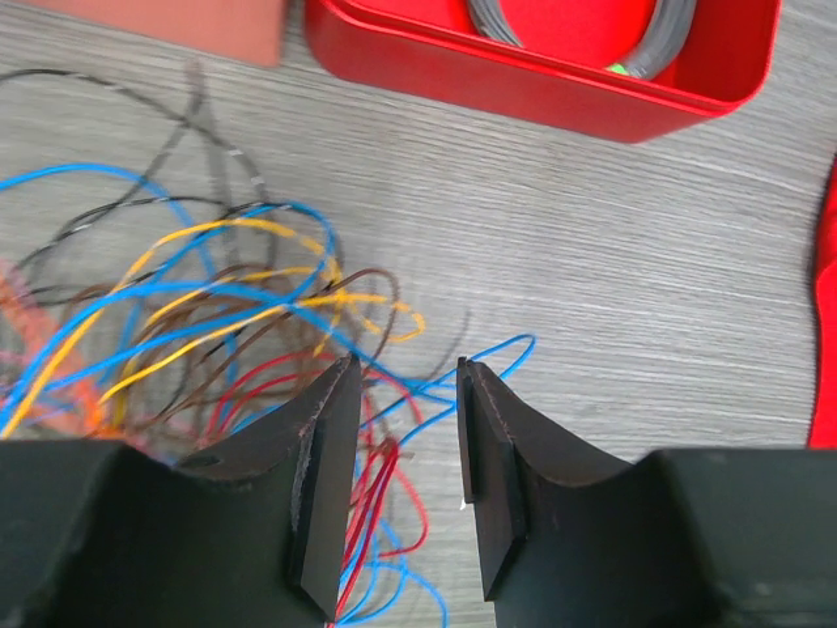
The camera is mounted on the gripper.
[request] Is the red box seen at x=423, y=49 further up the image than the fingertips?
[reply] yes
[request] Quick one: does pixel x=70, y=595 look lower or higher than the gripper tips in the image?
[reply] lower
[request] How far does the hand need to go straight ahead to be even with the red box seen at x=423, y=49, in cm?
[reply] 10.5 cm
